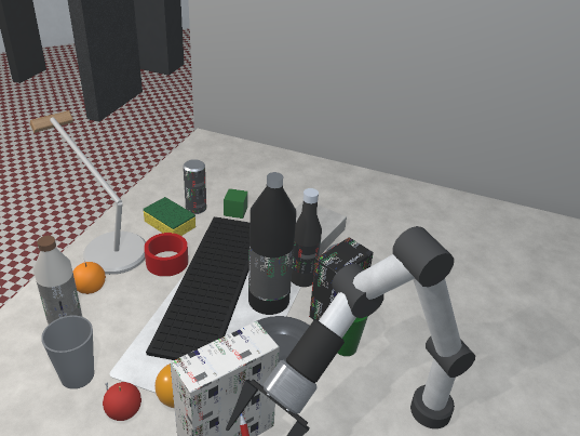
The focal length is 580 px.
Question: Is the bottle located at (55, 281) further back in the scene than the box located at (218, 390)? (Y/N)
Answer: Y

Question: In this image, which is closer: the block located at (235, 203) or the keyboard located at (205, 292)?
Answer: the keyboard

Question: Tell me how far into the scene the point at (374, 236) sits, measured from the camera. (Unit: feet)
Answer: 4.7 ft

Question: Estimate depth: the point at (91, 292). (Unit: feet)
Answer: 3.9 ft

